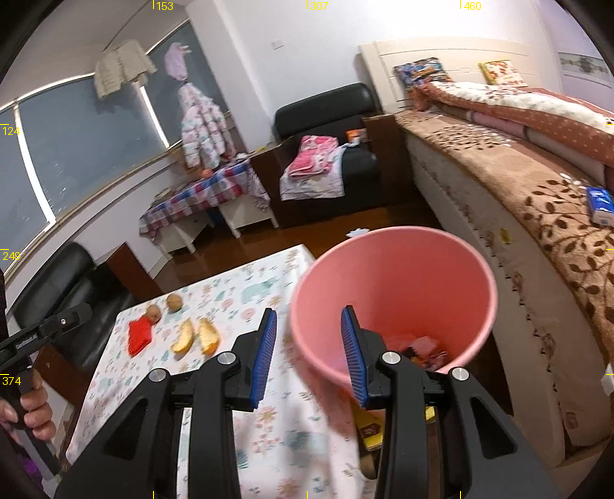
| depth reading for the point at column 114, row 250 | 1.0 m |
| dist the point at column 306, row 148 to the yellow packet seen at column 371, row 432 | 1.5 m |
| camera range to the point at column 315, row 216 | 1.5 m |
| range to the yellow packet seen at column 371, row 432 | 0.3 m |
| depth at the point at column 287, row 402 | 0.2 m |
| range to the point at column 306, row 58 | 1.4 m |
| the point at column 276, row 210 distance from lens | 1.5 m |
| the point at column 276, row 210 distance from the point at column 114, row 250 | 1.1 m |
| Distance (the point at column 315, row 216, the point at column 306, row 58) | 1.3 m |
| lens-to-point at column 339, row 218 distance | 1.5 m |
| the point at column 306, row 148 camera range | 1.4 m |
